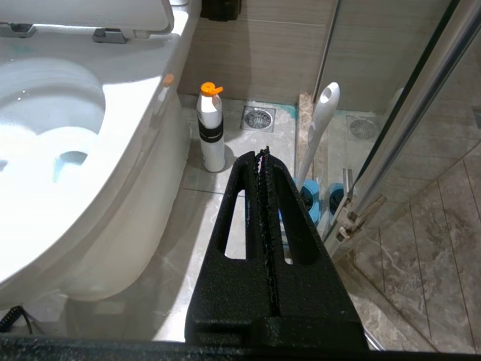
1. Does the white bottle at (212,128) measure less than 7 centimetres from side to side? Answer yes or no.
yes
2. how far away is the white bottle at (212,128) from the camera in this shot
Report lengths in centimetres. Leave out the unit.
73.4
